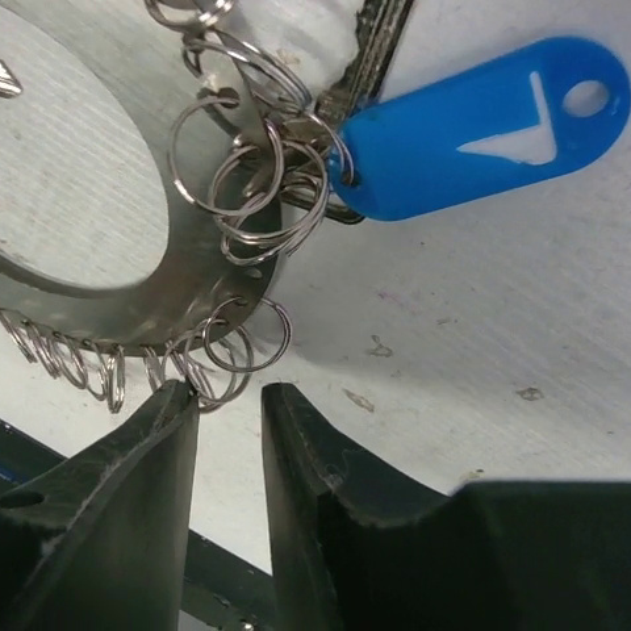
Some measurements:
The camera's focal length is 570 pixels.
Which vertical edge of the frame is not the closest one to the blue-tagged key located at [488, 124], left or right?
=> Left.
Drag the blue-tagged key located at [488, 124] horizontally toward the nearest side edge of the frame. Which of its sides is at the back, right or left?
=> Left.
